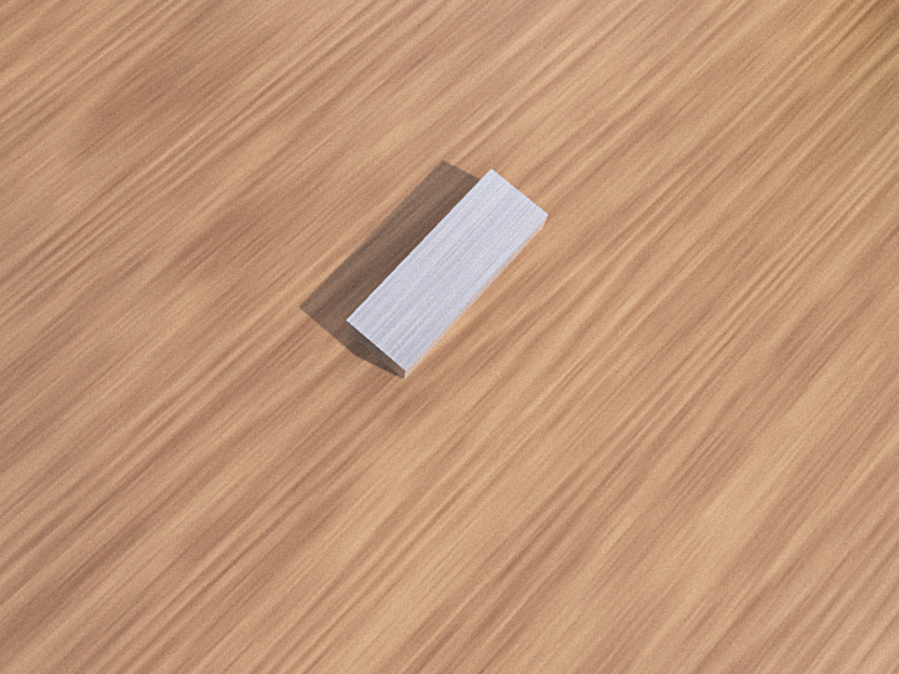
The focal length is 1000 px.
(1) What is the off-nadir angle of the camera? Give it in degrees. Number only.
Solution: 18
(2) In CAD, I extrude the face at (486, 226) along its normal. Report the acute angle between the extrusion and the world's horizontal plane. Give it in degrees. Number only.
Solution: 90
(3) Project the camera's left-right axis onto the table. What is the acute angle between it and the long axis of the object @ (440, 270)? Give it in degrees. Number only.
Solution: 50
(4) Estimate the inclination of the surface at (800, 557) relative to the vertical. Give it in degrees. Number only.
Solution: 90
